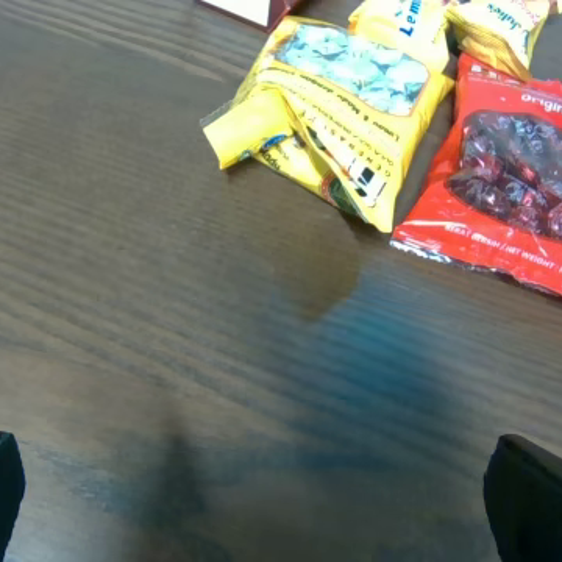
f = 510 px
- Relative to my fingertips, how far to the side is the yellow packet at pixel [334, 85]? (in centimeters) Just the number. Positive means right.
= 3.9
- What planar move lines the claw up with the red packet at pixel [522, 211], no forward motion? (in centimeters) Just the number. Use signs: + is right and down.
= [12.3, 0.0]
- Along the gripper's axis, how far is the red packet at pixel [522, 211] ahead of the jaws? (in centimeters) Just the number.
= 14.8
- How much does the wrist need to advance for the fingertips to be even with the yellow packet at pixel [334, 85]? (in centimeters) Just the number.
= 18.0
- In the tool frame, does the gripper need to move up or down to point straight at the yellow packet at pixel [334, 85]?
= up
